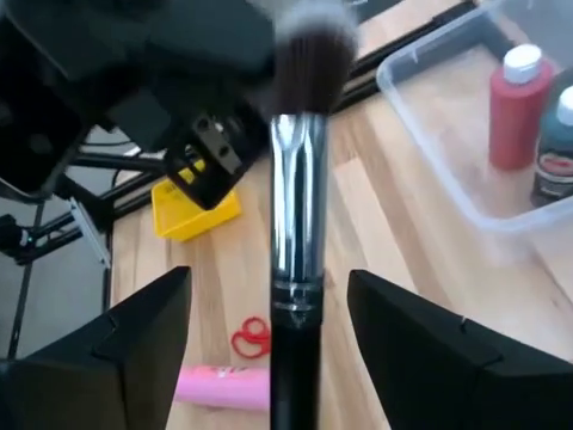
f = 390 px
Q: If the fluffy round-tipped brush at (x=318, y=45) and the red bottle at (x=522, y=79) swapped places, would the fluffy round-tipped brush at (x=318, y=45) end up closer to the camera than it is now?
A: no
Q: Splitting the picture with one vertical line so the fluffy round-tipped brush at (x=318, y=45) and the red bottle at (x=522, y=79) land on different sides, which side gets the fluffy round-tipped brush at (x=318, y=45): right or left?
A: left
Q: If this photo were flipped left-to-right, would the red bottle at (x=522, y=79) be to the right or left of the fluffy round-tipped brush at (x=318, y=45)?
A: left
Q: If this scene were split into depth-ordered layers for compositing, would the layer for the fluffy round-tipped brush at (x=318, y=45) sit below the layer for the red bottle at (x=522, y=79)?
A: no
